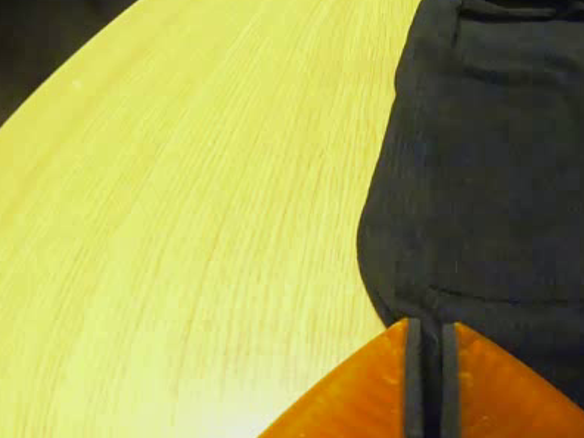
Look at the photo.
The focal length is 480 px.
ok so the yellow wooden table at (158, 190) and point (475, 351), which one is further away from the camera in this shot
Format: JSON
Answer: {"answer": "yellow wooden table at (158, 190)"}
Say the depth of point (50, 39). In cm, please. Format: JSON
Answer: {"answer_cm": 74.7}
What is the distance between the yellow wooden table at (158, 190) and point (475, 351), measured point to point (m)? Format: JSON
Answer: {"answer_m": 0.163}
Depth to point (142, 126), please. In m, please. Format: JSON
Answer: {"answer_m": 0.259}
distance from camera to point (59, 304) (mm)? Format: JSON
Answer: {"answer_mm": 185}
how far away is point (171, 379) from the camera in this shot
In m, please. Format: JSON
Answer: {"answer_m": 0.158}
